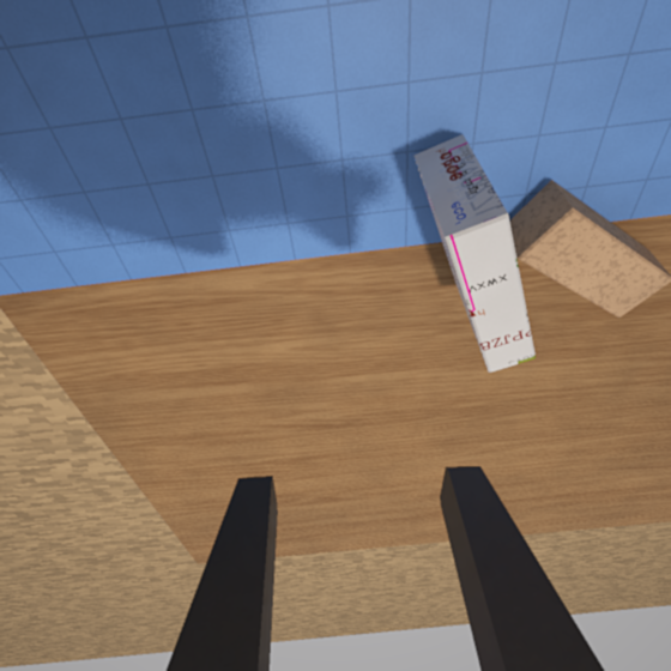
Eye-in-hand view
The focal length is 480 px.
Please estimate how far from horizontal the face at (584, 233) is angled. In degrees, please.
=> 0
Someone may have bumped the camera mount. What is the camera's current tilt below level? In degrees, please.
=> 43
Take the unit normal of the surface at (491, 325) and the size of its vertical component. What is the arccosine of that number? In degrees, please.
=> 0
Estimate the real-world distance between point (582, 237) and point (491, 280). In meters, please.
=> 0.050
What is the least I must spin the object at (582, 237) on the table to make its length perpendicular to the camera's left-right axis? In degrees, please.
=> 54
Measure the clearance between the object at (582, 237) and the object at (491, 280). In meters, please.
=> 0.005
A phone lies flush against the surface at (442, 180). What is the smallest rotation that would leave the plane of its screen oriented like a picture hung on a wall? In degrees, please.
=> 0
